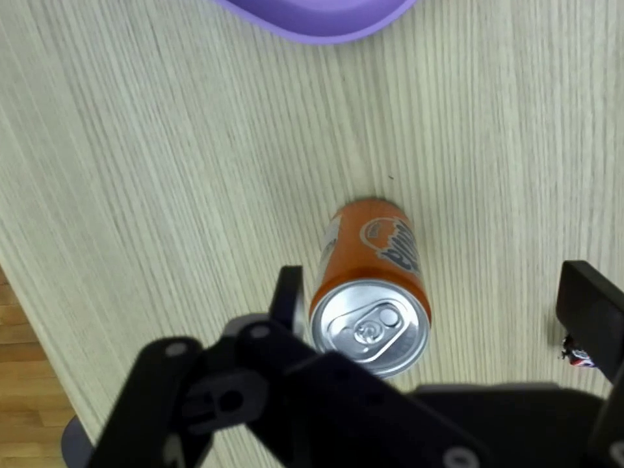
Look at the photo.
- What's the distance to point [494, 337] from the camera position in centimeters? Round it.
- 32cm.
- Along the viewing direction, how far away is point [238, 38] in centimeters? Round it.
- It's roughly 27cm from the lens.
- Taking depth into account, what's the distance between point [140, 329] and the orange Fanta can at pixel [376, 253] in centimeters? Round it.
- It's about 21cm.
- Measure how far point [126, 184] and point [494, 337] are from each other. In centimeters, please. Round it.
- Roughly 27cm in a straight line.
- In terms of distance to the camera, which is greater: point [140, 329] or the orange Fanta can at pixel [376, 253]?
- Looks like point [140, 329].
